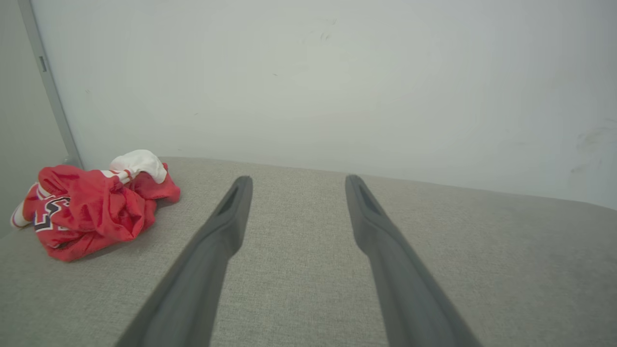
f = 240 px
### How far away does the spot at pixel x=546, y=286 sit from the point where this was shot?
25.9 cm

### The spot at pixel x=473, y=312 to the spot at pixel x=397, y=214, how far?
15.3 cm

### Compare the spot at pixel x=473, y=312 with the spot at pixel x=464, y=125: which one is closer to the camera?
the spot at pixel x=473, y=312

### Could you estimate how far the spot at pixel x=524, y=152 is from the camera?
60.4 cm

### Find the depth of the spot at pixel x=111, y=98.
62.2 cm

